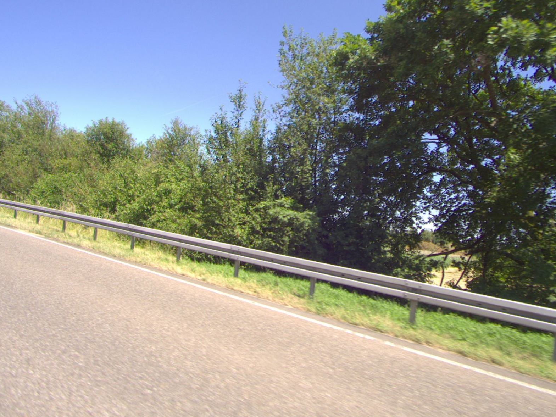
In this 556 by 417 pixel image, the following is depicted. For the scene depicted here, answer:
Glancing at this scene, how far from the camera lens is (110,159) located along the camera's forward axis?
2118cm

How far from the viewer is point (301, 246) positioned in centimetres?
1026

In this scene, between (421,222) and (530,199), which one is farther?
(421,222)

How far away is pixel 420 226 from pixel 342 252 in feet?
17.1

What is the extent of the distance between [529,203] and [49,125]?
108 feet

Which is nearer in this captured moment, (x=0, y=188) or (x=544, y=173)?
(x=544, y=173)

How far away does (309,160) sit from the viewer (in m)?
11.1

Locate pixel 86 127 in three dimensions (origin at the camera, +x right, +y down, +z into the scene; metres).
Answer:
(-10.75, -4.39, 20.68)

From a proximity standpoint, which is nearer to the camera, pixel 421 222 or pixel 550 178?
pixel 550 178

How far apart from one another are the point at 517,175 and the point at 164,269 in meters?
9.13

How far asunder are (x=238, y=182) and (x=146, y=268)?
21.8 feet

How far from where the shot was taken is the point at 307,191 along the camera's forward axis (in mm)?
11182

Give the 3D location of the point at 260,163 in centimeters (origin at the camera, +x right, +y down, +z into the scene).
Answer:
(-62, -158, 1291)

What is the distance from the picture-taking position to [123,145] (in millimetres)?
21332

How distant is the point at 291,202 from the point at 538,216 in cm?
660

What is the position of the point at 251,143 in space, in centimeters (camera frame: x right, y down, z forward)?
(-93, -228, 1286)

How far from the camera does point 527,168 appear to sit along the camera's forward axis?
8.70 meters

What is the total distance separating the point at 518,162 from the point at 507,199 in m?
1.03

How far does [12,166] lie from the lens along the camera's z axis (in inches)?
966

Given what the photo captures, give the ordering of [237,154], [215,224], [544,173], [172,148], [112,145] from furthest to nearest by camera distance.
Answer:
[112,145]
[172,148]
[215,224]
[237,154]
[544,173]

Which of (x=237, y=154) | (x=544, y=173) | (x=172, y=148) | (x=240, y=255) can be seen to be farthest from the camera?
(x=172, y=148)

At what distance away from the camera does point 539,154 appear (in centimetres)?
764

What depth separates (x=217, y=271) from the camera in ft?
29.2
